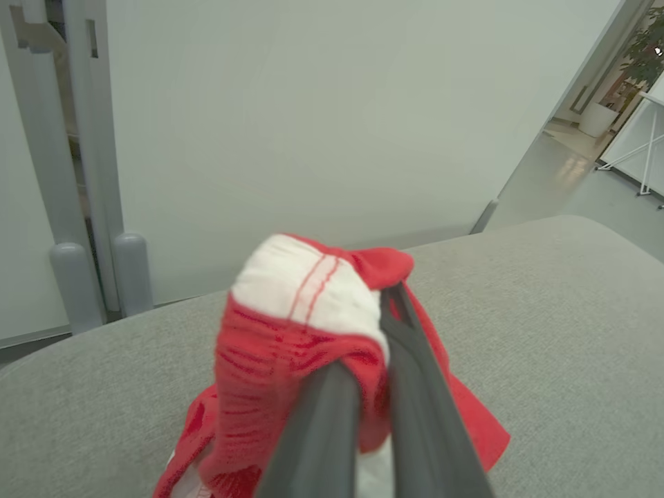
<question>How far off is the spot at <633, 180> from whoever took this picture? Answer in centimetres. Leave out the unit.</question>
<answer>274.2</answer>
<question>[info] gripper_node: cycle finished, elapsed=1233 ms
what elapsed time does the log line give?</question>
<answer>1233 ms</answer>
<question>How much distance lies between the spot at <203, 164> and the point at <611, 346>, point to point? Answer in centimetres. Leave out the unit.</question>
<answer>57.8</answer>
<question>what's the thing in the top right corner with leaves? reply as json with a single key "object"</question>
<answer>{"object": "potted plant"}</answer>
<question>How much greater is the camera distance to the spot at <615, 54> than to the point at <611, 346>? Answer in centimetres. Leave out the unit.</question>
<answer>291.6</answer>
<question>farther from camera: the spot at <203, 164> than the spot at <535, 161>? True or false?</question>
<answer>False.</answer>
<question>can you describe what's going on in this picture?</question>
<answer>a gripper with dark jaws is holding a bunched-up red and white piece of fabric over a grey, textured surface. behind it are pale panels with grey frames, and at the upper right you can see a shiny floor and a plant in a white pot.</answer>
